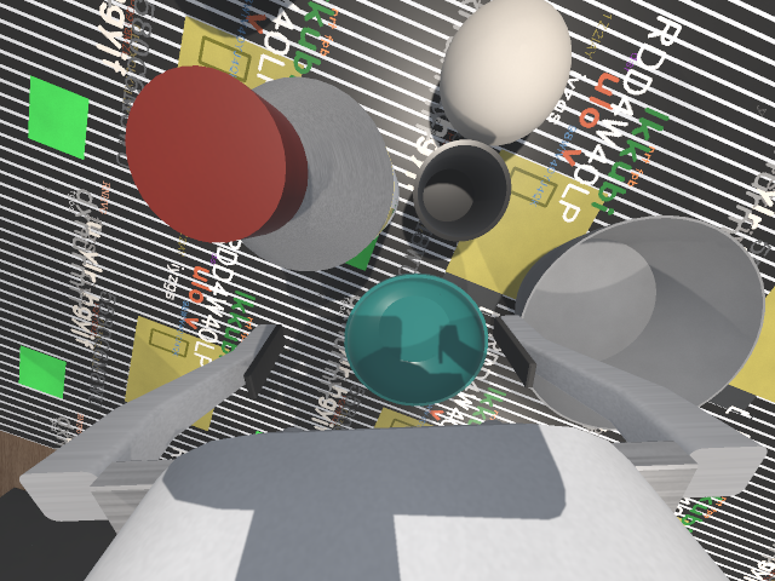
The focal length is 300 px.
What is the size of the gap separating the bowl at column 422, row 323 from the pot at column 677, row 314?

About 1.8 centimeters.

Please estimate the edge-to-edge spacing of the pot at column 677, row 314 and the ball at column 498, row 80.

About 6.6 centimeters.

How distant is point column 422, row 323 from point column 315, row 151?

About 18.3 centimeters.

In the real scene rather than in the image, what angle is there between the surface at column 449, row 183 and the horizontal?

About 0°.

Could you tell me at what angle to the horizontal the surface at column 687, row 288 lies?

About 71°.

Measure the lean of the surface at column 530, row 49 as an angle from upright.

About 82°.

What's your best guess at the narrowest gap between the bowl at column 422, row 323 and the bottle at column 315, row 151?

About 3.0 centimeters.

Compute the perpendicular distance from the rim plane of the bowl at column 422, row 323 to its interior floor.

About 2.6 centimeters.

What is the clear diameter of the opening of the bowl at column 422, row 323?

About 9.9 centimeters.

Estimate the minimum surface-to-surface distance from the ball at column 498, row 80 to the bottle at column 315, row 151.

About 4.1 centimeters.

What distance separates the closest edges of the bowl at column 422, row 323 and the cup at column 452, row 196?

About 2.9 centimeters.

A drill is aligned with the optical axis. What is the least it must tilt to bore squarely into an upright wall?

About 74°.

